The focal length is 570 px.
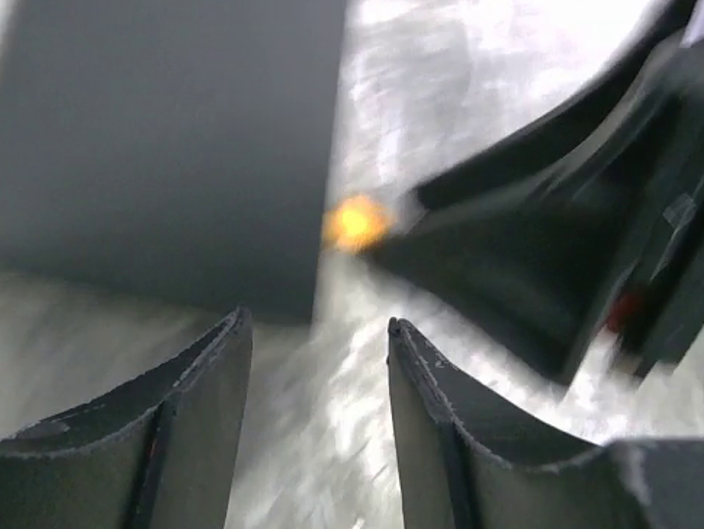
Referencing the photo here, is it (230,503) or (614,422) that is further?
(614,422)

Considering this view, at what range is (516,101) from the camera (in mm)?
324

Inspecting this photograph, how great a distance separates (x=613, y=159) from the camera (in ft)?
0.440

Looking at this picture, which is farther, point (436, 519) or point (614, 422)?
point (614, 422)

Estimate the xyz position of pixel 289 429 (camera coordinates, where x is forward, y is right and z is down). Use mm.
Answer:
(190, -21, 55)

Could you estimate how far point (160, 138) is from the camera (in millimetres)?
174

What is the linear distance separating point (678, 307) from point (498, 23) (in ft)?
0.762

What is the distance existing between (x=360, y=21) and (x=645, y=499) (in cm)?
24.4

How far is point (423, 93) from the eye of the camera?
26.7 cm

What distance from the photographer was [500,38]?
324mm

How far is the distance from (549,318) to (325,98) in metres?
0.119

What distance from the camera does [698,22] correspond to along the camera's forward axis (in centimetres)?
16.2

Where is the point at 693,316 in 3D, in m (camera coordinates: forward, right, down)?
(0.147, 0.088, 0.013)

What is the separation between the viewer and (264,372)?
187mm

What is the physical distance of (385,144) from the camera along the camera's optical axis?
24.3 cm

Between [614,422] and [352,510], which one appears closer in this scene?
[352,510]

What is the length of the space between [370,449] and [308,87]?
0.457 ft

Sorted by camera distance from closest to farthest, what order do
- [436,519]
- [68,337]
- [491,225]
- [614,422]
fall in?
1. [436,519]
2. [68,337]
3. [491,225]
4. [614,422]

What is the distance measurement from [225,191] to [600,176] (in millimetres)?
113

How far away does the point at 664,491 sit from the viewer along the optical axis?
0.106ft

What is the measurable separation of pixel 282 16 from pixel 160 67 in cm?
6.0

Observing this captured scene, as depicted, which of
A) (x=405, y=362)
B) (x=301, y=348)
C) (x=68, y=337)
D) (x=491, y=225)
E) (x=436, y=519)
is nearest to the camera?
(x=436, y=519)

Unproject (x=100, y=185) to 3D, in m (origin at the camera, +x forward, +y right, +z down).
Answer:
(0.160, -0.072, -0.023)
